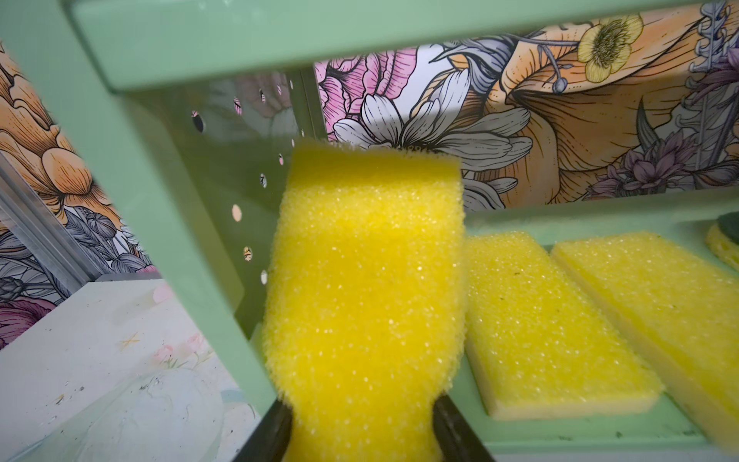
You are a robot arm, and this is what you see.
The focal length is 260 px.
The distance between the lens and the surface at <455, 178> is 9.4 cm.
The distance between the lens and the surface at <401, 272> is 8.4 cm.
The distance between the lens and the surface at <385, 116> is 33.4 cm.
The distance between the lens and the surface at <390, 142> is 35.0 cm.
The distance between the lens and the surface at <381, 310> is 8.0 cm.
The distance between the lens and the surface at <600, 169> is 35.0 cm.
